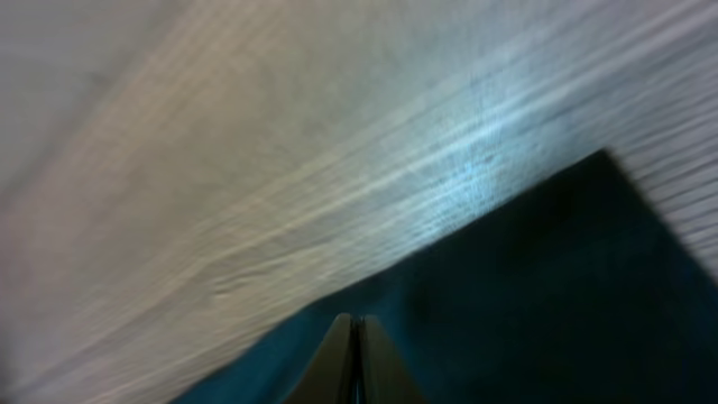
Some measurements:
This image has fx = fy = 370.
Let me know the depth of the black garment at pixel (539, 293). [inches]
5.9 inches
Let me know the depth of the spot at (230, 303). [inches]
8.7 inches
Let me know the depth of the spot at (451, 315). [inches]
6.5 inches
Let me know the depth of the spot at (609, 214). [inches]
5.4 inches
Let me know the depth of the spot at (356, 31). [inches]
7.0 inches
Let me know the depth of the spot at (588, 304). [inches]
5.6 inches
